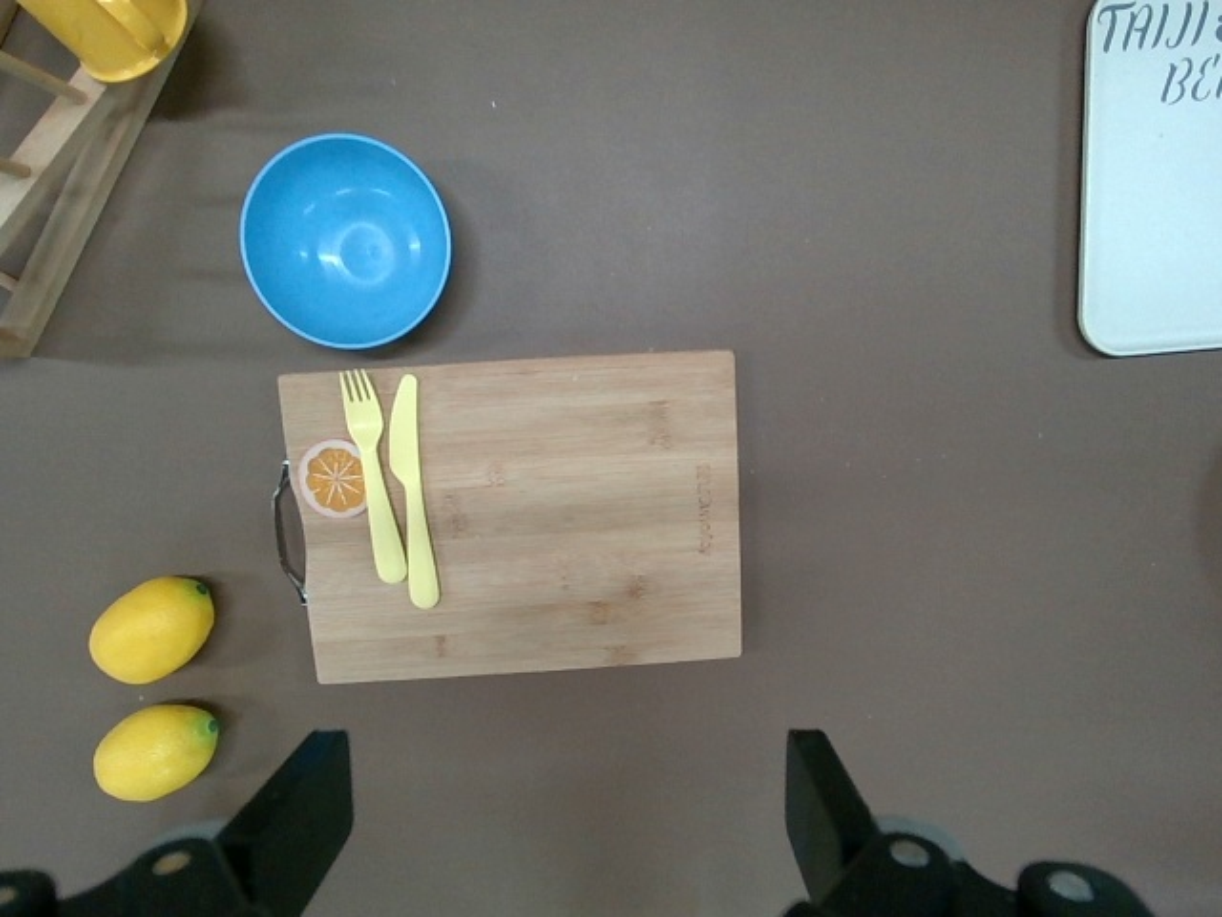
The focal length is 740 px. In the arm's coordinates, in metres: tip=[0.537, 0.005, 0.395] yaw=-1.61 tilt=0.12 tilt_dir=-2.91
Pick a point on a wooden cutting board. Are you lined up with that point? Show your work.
Wooden cutting board: pixel (583, 472)
Going straight down, the gripper lands at: (586, 448)
Gap right in the picture: about -0.003 m
Gap up in the picture: about -0.018 m
Picture right, in the arm's axes = (cos(yaw), sin(yaw)) = (cos(-1.61), sin(-1.61)) = (-0.039, -0.999)
Picture up, in the arm's axes = (-sin(yaw), cos(yaw)) = (0.999, -0.039)
Move = gap right * picture right + gap up * picture up = -0.003 * (-0.039, -0.999) + (-0.018) * (0.999, -0.039) = (-0.018, 0.004) m
New position = tip + move = (0.537, 0.005) + (-0.018, 0.004) = (0.519, 0.009) m
Distance to move = sqrt((-0.018)^2 + 0.004^2) = 0.018 m
Lined up (within 0.02 m)? 0.018 < 0.02, so yes
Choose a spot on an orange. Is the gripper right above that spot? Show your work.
Orange: pixel (329, 476)
Going straight down, the gripper lands at: (586, 448)
Gap right in the picture: about -0.187 m
Gap up in the picture: about -0.015 m
Picture right, in the arm's axes = (cos(yaw), sin(yaw)) = (cos(-1.61), sin(-1.61)) = (-0.039, -0.999)
Picture up, in the arm's axes = (-sin(yaw), cos(yaw)) = (0.999, -0.039)
Move = gap right * picture right + gap up * picture up = -0.187 * (-0.039, -0.999) + (-0.015) * (0.999, -0.039) = (-0.008, 0.187) m
New position = tip + move = (0.537, 0.005) + (-0.008, 0.187) = (0.529, 0.192) m
Distance to move = sqrt((-0.008)^2 + 0.187^2) = 0.187 m
Lined up (within 0.02 m)? 0.187 >= 0.02, so no
